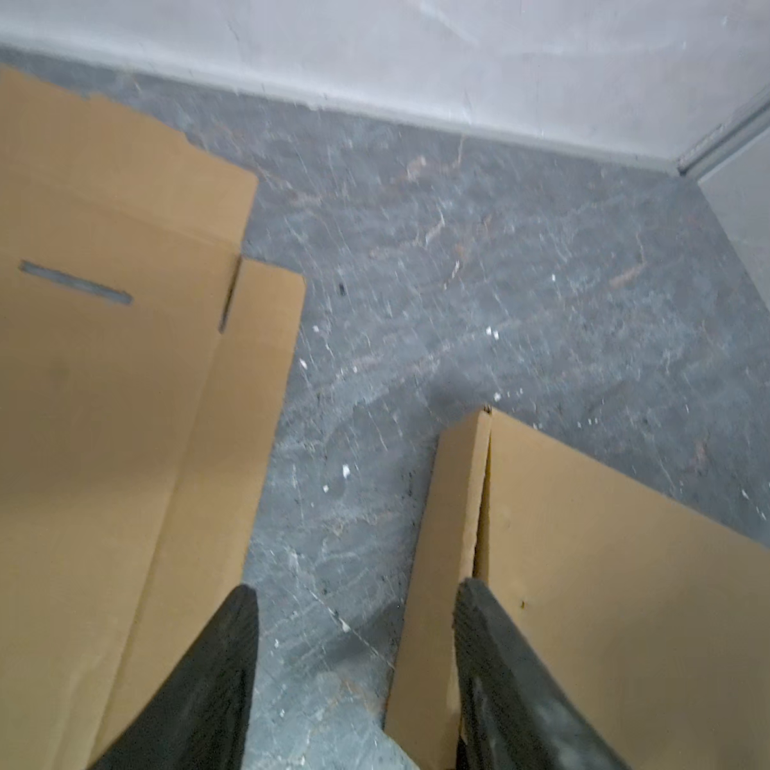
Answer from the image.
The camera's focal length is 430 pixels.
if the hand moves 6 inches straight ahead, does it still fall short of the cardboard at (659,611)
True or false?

False.

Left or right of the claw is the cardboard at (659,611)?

Right.

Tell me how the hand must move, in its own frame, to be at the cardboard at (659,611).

Right: 6.8 inches / down: 5.4 inches / forward: 3.7 inches.

